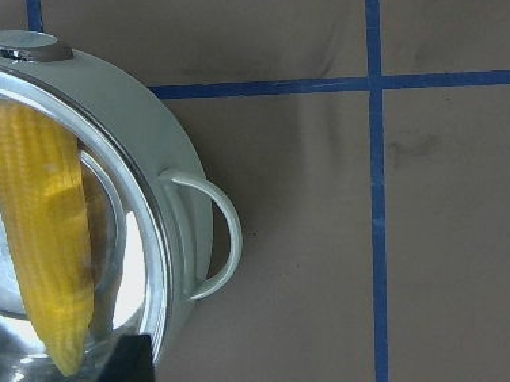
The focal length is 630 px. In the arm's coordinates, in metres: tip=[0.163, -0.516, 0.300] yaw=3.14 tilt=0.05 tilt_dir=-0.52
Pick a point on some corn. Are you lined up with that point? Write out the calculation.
Corn: at (40, 235)
Going straight down, the gripper lands at: (329, 162)
Offset right in the image ≈ -0.174 m
Offset up in the image ≈ -0.027 m
Image right, in the arm's axes = (cos(yaw), sin(yaw)) = (cos(3.14), sin(3.14)) = (-1.000, 0.002)
Image up, in the arm's axes = (-sin(yaw), cos(yaw)) = (-0.002, -1.000)
Move = offset right × image right + offset up × image up = -0.174 × (-1.000, 0.002) + (-0.027) × (-0.002, -1.000) = (0.174, 0.027) m
Target = tip + move = (0.163, -0.516) + (0.174, 0.027) = (0.337, -0.489) m
Distance to move = √(0.174² + 0.027²) = 0.176 m
Lined up (within 0.02 m)? 0.176 ≥ 0.02, so no
